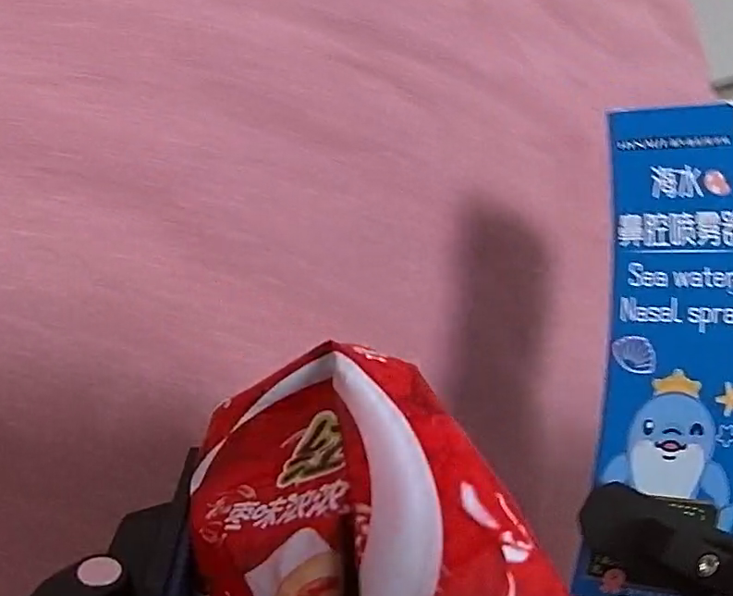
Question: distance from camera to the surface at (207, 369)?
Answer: roughly 18.9 cm

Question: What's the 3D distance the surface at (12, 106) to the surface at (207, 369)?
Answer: roughly 11.6 cm

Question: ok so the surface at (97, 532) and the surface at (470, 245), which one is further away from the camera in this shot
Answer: the surface at (470, 245)

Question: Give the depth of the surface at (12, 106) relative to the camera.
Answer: roughly 15.8 cm

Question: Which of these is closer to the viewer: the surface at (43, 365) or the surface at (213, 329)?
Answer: the surface at (43, 365)

